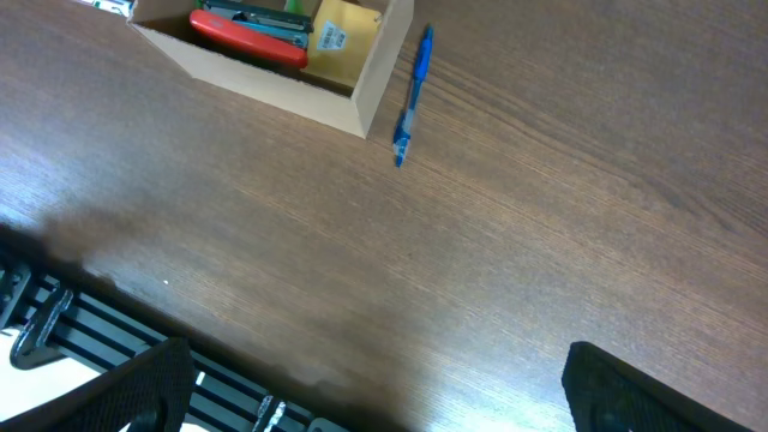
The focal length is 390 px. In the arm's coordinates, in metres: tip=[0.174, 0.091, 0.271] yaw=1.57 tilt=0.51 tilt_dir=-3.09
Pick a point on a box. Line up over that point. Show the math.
Box: at (334, 107)
Going straight down, the gripper lands at: (391, 274)
Offset right in the image ≈ -0.048 m
Offset up in the image ≈ 0.142 m
Image right, in the arm's axes = (cos(yaw), sin(yaw)) = (cos(1.57), sin(1.57)) = (0.001, 1.000)
Image up, in the arm's axes = (-sin(yaw), cos(yaw)) = (-1.000, 0.001)
Move = offset right × image right + offset up × image up = -0.048 × (0.001, 1.000) + 0.142 × (-1.000, 0.001) = (-0.142, -0.048) m
Target = tip + move = (0.174, 0.091) + (-0.142, -0.048) = (0.032, 0.043) m
Distance to move = √((-0.142)² + (-0.048)²) = 0.150 m
Lined up before the move (within 0.02 m)? 0.150 ≥ 0.02, so no
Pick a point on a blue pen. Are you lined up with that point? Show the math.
Blue pen: at (401, 142)
Going straight down, the gripper lands at: (391, 274)
Offset right in the image ≈ 0.009 m
Offset up in the image ≈ 0.128 m
Image right, in the arm's axes = (cos(yaw), sin(yaw)) = (cos(1.57), sin(1.57)) = (0.001, 1.000)
Image up, in the arm's axes = (-sin(yaw), cos(yaw)) = (-1.000, 0.001)
Move = offset right × image right + offset up × image up = 0.009 × (0.001, 1.000) + 0.128 × (-1.000, 0.001) = (-0.128, 0.009) m
Target = tip + move = (0.174, 0.091) + (-0.128, 0.009) = (0.046, 0.100) m
Distance to move = √((-0.128)² + 0.009²) = 0.128 m
Lined up (within 0.02 m)? 0.128 ≥ 0.02, so no
